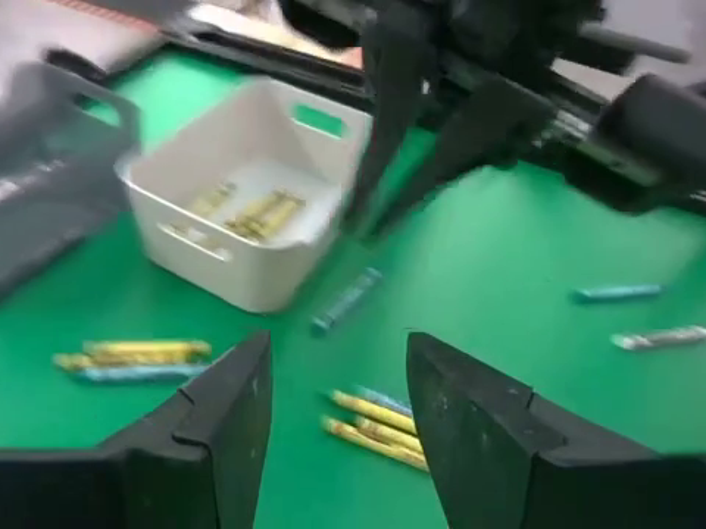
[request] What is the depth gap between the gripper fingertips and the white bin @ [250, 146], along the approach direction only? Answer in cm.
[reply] around 38.7 cm
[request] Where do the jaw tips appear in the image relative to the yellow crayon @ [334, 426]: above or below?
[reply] above
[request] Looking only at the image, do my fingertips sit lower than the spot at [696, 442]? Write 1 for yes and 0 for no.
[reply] 0
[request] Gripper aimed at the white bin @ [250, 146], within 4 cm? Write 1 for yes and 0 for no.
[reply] 0
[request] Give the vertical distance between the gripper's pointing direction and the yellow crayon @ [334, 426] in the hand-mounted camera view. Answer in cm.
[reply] down by 13.9 cm
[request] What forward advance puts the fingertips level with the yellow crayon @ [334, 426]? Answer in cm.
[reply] around 14.9 cm
